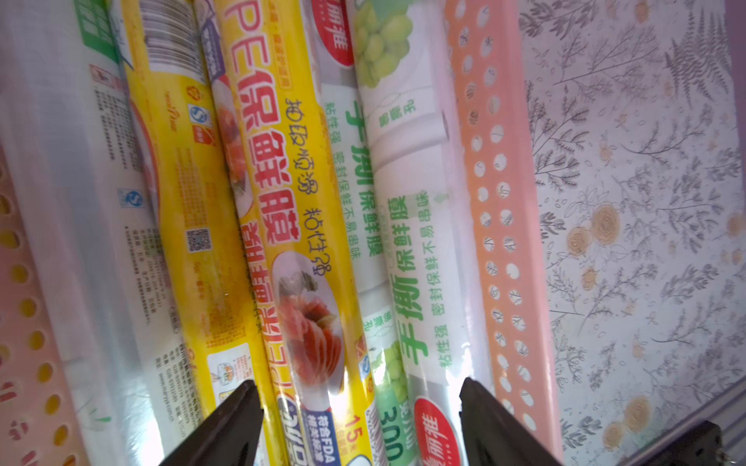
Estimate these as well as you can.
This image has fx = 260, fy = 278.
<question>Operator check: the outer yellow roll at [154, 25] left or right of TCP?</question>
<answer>left</answer>
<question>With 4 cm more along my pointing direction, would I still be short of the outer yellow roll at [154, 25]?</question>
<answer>yes</answer>
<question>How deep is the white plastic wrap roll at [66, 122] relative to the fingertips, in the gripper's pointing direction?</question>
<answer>5.9 cm</answer>
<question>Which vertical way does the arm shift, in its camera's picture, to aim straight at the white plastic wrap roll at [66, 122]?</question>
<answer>up</answer>
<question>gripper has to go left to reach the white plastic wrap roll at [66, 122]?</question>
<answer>yes</answer>
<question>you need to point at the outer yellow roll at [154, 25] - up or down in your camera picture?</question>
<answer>up</answer>
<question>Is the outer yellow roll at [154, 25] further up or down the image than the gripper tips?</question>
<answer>up</answer>
